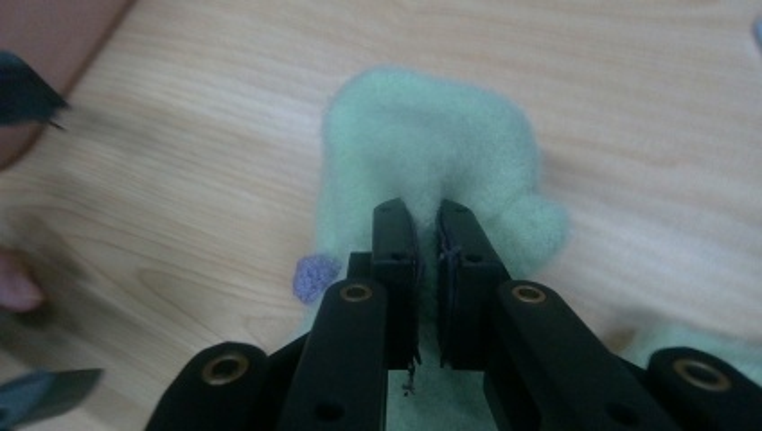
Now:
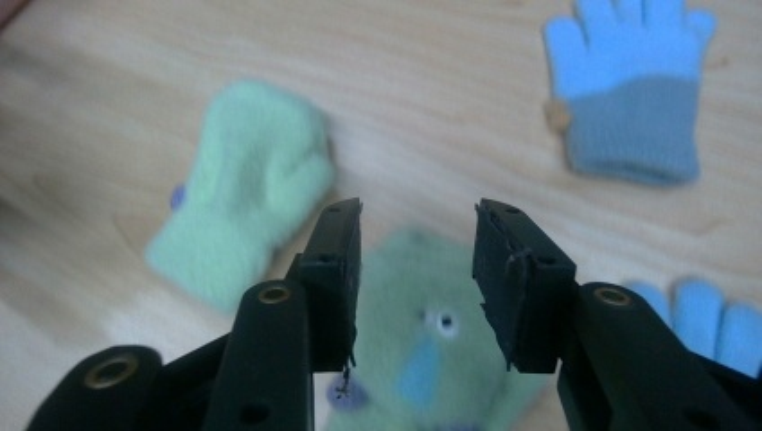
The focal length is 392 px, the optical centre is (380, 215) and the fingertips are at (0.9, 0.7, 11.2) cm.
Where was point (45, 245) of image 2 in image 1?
[164, 359]
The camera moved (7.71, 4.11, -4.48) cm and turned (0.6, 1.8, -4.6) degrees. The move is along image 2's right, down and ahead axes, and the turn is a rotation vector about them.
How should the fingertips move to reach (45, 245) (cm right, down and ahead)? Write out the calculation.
Match in image 1: (164, 359)
Lens distortion: small
Without the rotation = (164, 359) rotated by (-0.6, -1.8, 4.6) degrees = (135, 348)
Disparity in y = 348 - 245 = 103 px
Pixels from centre = 348 - 215 = 133 px
Depth = (focal length * move down - pixels from centre * move ahead) / disparity = (392 * 4.11 - 133 * (-4.48)) / 103 = (1611.12 - (-595.84)) / 103 = 2206.96 / 103 = 21.4 cm
Right of the camera ≈ -18.5 cm
Down from the camera ≈ 1.7 cm
From the fingertips = (right, down, depth) - fingertips = (-18.5, 1.7, 21.4) - (0.9, 0.7, 11.2) = (-19.4, 1.0, 10.2) cm
Between the fingers? no
